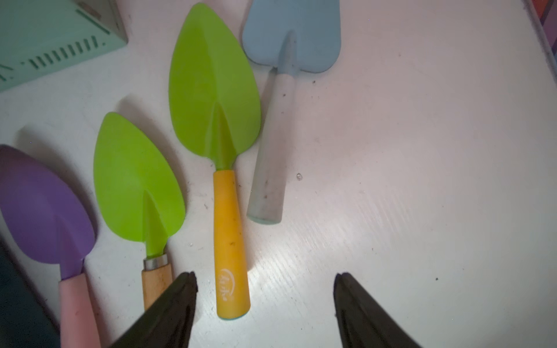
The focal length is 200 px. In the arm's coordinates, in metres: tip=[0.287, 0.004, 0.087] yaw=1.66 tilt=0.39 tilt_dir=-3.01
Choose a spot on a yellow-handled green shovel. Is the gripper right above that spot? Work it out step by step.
Yellow-handled green shovel: at (230, 240)
Spot straight below the gripper: (272, 226)
Gap right in the image ≈ -0.032 m
Gap up in the image ≈ -0.002 m
Image right, in the arm's axes = (cos(yaw), sin(yaw)) = (cos(1.66), sin(1.66)) = (-0.089, 0.996)
Image up, in the arm's axes = (-sin(yaw), cos(yaw)) = (-0.996, -0.089)
Move = gap right * image right + gap up * image up = -0.032 * (-0.089, 0.996) + (-0.002) * (-0.996, -0.089) = (0.005, -0.032) m
New position = tip + move = (0.287, 0.004) + (0.005, -0.032) = (0.292, -0.028) m
Distance to move = sqrt(0.005^2 + (-0.032)^2) = 0.032 m
Lined up (within 0.02 m)? 0.032 >= 0.02, so no
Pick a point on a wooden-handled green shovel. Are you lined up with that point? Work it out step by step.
Wooden-handled green shovel: at (135, 178)
Spot straight below the gripper: (272, 226)
Gap right in the image ≈ -0.119 m
Gap up in the image ≈ 0.041 m
Image right, in the arm's axes = (cos(yaw), sin(yaw)) = (cos(1.66), sin(1.66)) = (-0.089, 0.996)
Image up, in the arm's axes = (-sin(yaw), cos(yaw)) = (-0.996, -0.089)
Move = gap right * image right + gap up * image up = -0.119 * (-0.089, 0.996) + 0.041 * (-0.996, -0.089) = (-0.030, -0.122) m
New position = tip + move = (0.287, 0.004) + (-0.030, -0.122) = (0.257, -0.118) m
Distance to move = sqrt((-0.030)^2 + (-0.122)^2) = 0.126 m
Lined up (within 0.02 m)? 0.126 >= 0.02, so no
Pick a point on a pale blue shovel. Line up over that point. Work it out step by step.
Pale blue shovel: at (288, 39)
Spot straight below the gripper: (272, 226)
Gap right in the image ≈ 0.012 m
Gap up in the image ≈ 0.148 m
Image right, in the arm's axes = (cos(yaw), sin(yaw)) = (cos(1.66), sin(1.66)) = (-0.089, 0.996)
Image up, in the arm's axes = (-sin(yaw), cos(yaw)) = (-0.996, -0.089)
Move = gap right * image right + gap up * image up = 0.012 * (-0.089, 0.996) + 0.148 * (-0.996, -0.089) = (-0.148, -0.001) m
New position = tip + move = (0.287, 0.004) + (-0.148, -0.001) = (0.139, 0.003) m
Distance to move = sqrt((-0.148)^2 + (-0.001)^2) = 0.148 m
Lined up already (within 0.02 m)? 0.148 >= 0.02, so no
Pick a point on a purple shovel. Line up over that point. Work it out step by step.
Purple shovel: at (42, 208)
Spot straight below the gripper: (272, 226)
Gap right in the image ≈ -0.207 m
Gap up in the image ≈ 0.014 m
Image right, in the arm's axes = (cos(yaw), sin(yaw)) = (cos(1.66), sin(1.66)) = (-0.089, 0.996)
Image up, in the arm's axes = (-sin(yaw), cos(yaw)) = (-0.996, -0.089)
Move = gap right * image right + gap up * image up = -0.207 * (-0.089, 0.996) + 0.014 * (-0.996, -0.089) = (0.004, -0.207) m
New position = tip + move = (0.287, 0.004) + (0.004, -0.207) = (0.291, -0.203) m
Distance to move = sqrt(0.004^2 + (-0.207)^2) = 0.207 m
Lined up already (within 0.02 m)? 0.207 >= 0.02, so no
